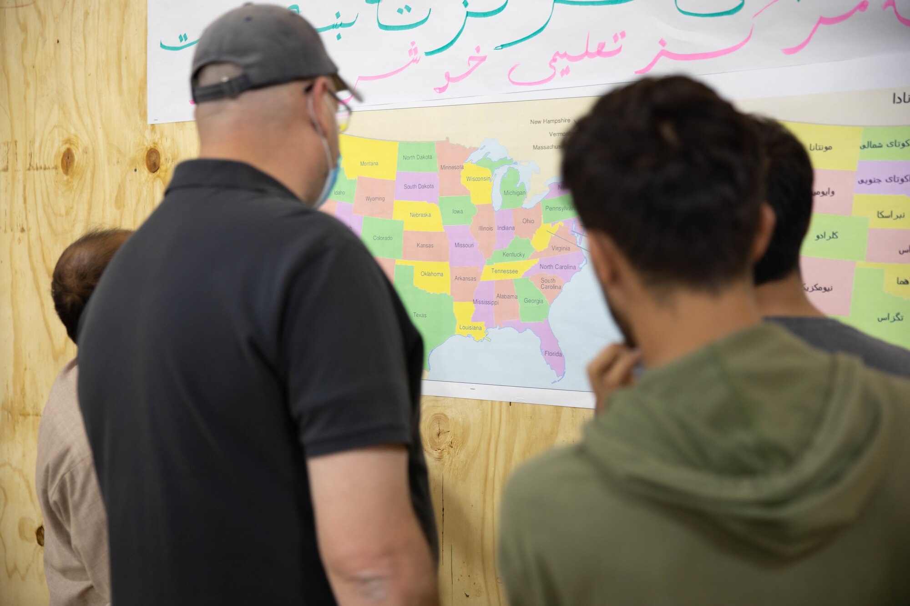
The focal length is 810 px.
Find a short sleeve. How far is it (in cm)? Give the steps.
Location: (346, 354)
Edges: (335, 245), (353, 447)
Size in the image = sqrt((353 - 335)^2 + (447 - 245)^2) = 203 px
True size: about 22.1 cm
Depth = focal length * true size / size in the image = 810 * 22.1 / 203 = 88.2 cm
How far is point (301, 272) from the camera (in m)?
0.885
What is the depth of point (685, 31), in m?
1.518
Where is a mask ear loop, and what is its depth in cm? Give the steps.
Location: (319, 133)
Edges: (307, 95), (331, 169)
Size in the image = sqrt((331 - 307)^2 + (169 - 95)^2) = 78 px
True size: about 10.2 cm
Depth = focal length * true size / size in the image = 810 * 10.2 / 78 = 105.9 cm
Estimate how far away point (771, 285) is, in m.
1.001
